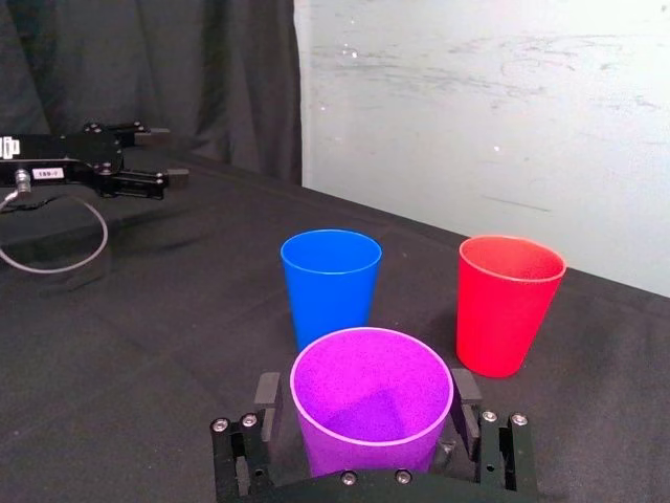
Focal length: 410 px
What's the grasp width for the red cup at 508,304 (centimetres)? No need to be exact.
6
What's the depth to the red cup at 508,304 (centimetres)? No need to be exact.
24
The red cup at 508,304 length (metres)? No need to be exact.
0.09
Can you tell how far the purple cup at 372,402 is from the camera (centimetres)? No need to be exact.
19
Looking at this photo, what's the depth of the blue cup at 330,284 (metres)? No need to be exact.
0.24
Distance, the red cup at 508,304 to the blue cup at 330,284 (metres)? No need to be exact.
0.11
